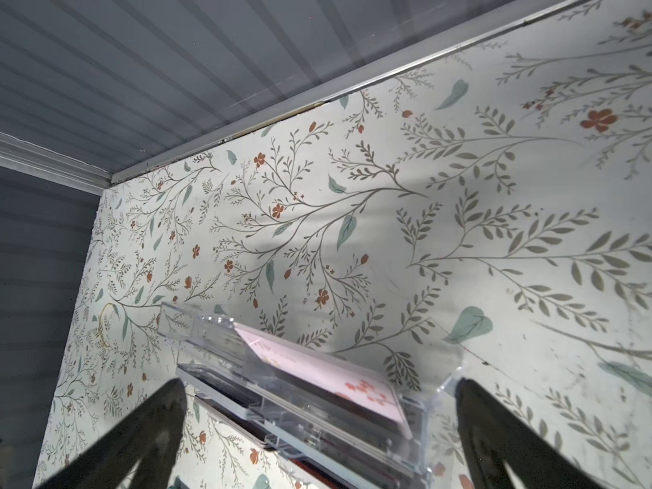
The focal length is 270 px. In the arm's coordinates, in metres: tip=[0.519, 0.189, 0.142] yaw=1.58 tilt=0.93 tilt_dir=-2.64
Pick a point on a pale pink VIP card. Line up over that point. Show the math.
Pale pink VIP card: at (349, 381)
Spot straight below the gripper: (350, 385)
Error right in the image ≈ -0.001 m
Error up in the image ≈ 0.002 m
Image right, in the arm's axes = (cos(yaw), sin(yaw)) = (cos(1.58), sin(1.58)) = (-0.009, 1.000)
Image up, in the arm's axes = (-sin(yaw), cos(yaw)) = (-1.000, -0.009)
Move = error right × image right + error up × image up = -0.001 × (-0.009, 1.000) + 0.002 × (-1.000, -0.009) = (-0.002, -0.001) m
Goal = tip + move = (0.519, 0.189) + (-0.002, -0.001) = (0.517, 0.188) m
Distance to move = √((-0.002)² + (-0.001)²) = 0.002 m
Already lined up (within 0.02 m)? 0.002 < 0.02, so yes
